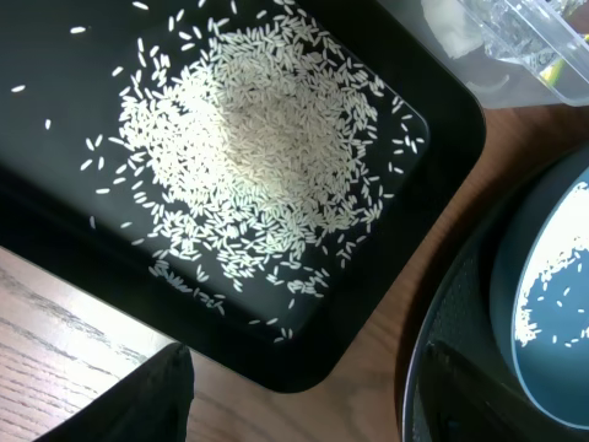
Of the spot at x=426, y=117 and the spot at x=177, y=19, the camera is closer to the spot at x=177, y=19.
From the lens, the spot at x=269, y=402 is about 10.1 in away.
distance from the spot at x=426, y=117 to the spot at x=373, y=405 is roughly 7.7 in
